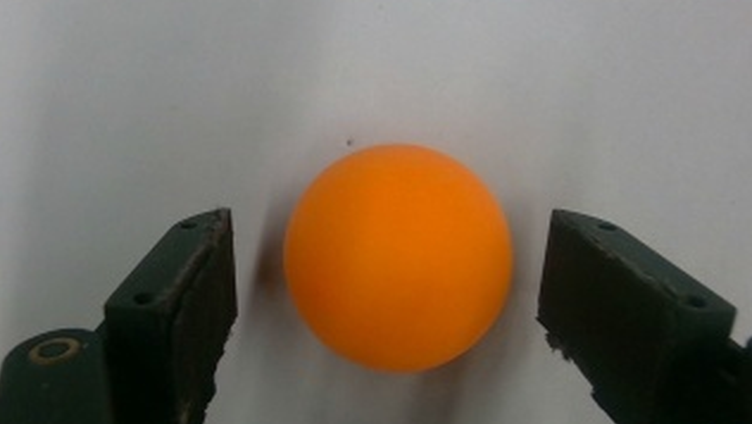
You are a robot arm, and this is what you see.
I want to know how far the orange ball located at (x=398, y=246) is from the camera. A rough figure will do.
Around 0.08 m.
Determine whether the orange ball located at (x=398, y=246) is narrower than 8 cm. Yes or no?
Yes
